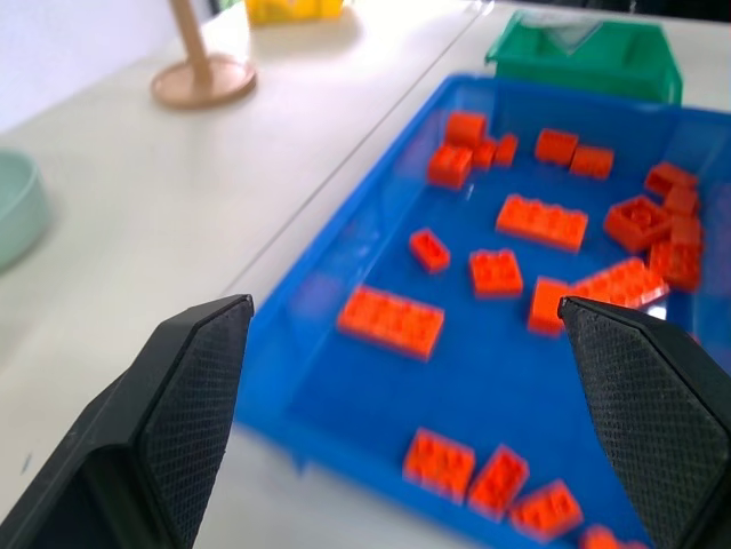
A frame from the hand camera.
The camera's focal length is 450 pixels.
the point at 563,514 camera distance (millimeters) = 199
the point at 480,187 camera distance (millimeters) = 377
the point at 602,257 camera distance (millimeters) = 313
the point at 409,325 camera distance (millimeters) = 275
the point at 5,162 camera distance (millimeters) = 371
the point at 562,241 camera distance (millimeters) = 318
